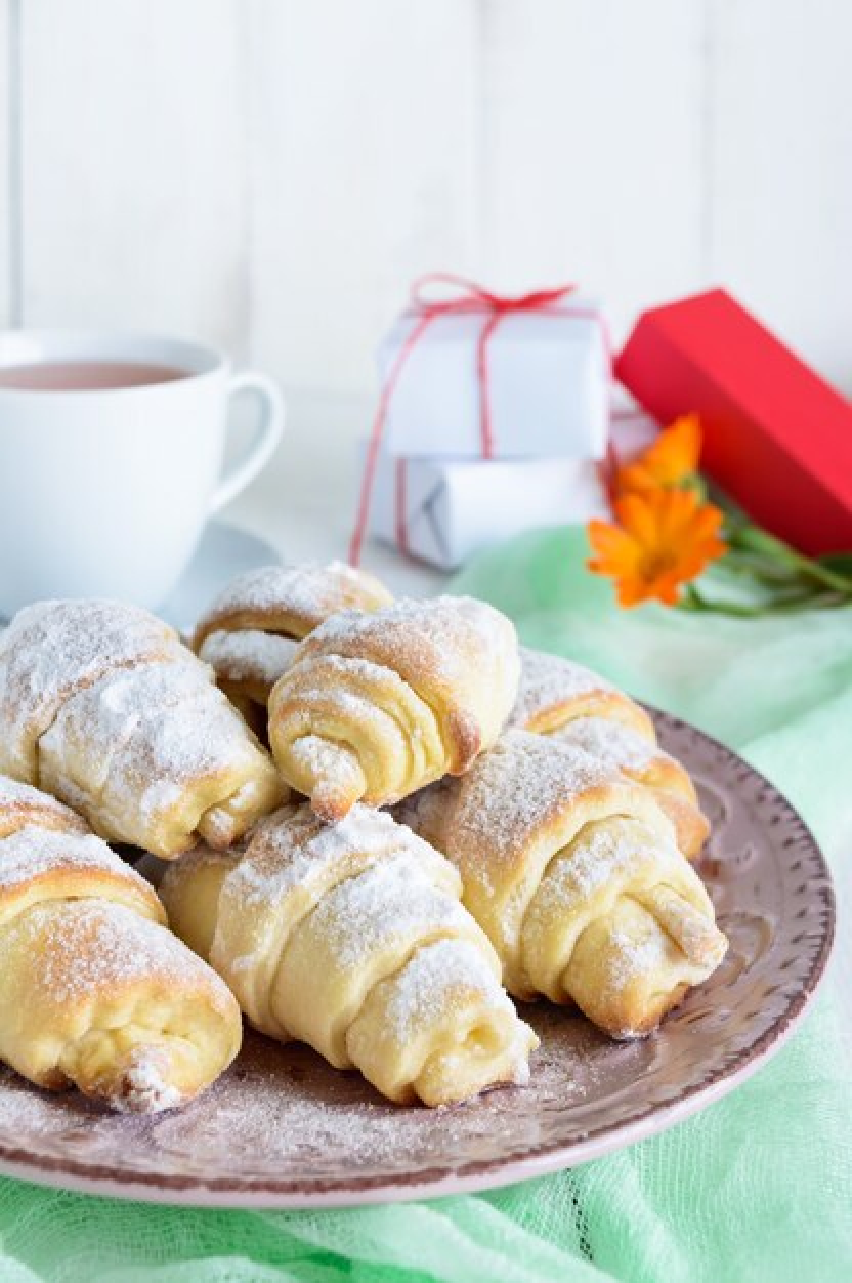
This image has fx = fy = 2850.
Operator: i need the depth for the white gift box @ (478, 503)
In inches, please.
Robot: Depth: 39.0 in.
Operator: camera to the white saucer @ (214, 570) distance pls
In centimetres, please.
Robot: The white saucer @ (214, 570) sits about 94.0 cm away.
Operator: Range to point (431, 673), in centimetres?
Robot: Around 67.4 cm.
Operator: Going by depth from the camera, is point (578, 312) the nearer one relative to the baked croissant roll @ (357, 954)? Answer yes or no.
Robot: No
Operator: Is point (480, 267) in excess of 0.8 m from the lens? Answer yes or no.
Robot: Yes
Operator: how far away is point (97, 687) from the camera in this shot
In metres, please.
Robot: That's 0.690 m.
